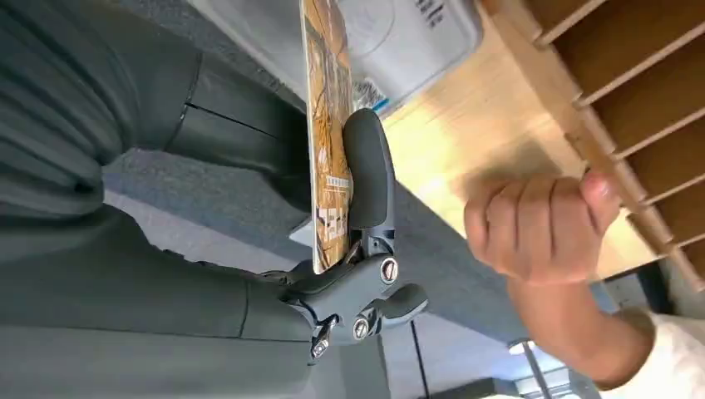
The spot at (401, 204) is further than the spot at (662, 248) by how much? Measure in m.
1.39
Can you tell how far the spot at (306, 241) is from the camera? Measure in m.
1.63
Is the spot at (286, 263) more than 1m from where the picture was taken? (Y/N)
Y
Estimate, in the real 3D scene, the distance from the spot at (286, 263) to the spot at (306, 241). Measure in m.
0.24
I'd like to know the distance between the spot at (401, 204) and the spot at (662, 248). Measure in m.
1.39
